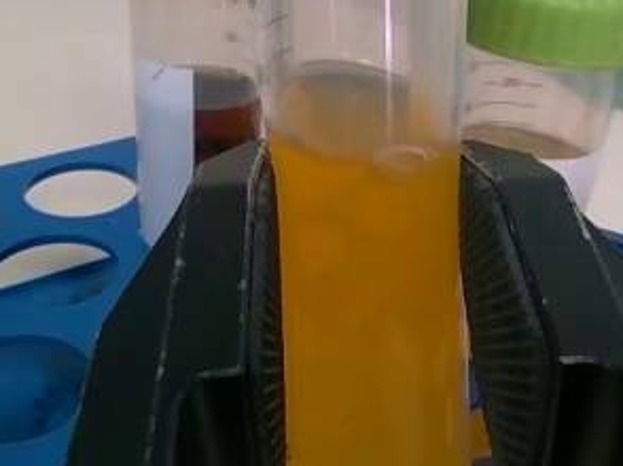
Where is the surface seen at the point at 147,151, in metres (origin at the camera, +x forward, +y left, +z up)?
(0.179, 0.035, 0.018)

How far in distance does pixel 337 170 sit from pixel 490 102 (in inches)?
2.17

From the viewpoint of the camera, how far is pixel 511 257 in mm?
79

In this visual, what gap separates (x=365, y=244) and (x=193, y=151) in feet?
0.274

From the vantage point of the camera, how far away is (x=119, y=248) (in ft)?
0.616

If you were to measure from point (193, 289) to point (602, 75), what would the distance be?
0.276 feet

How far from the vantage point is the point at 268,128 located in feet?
0.337

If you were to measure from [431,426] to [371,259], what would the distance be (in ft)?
0.074

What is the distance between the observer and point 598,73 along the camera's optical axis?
0.129 meters

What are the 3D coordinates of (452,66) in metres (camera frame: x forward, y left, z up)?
(0.097, -0.017, 0.019)

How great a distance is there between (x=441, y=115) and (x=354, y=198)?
14mm

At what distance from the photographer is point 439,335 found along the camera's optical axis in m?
0.103

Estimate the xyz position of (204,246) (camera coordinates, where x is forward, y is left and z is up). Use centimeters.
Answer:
(8.0, 1.0, -0.1)

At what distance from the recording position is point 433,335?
0.102 meters

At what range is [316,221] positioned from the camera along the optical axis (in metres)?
0.098

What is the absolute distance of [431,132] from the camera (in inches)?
3.76

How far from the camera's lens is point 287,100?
0.317ft
